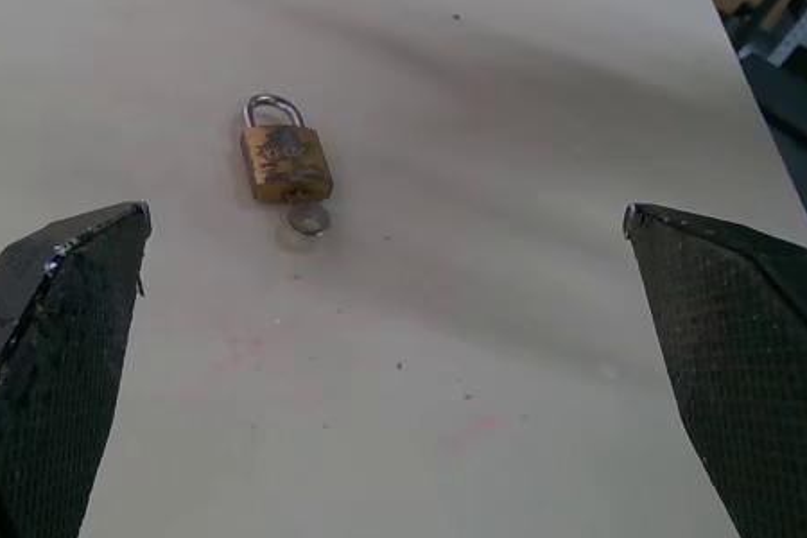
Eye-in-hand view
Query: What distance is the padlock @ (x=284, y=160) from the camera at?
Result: Around 19.9cm.
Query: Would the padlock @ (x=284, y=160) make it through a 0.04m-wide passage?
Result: yes
